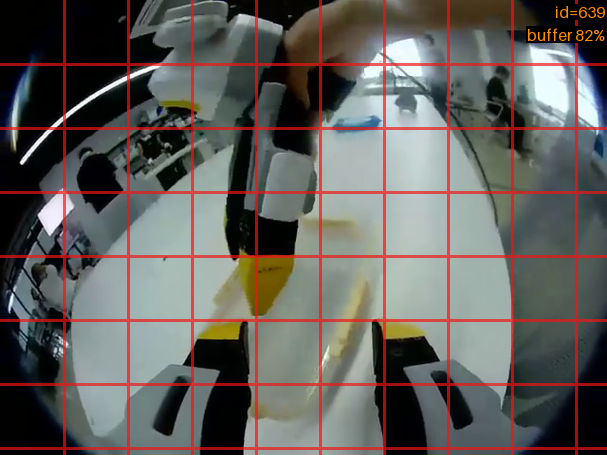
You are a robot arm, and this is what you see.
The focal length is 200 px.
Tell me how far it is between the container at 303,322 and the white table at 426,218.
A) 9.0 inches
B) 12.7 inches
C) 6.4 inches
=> A)
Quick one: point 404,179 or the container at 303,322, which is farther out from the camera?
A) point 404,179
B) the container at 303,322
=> A)
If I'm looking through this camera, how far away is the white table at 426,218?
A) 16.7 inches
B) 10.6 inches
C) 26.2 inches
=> B)
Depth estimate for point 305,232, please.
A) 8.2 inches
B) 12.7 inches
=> B)
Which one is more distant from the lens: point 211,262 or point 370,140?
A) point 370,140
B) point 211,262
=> A)
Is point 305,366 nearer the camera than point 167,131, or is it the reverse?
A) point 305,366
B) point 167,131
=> A)
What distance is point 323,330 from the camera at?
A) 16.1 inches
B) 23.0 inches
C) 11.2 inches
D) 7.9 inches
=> D)
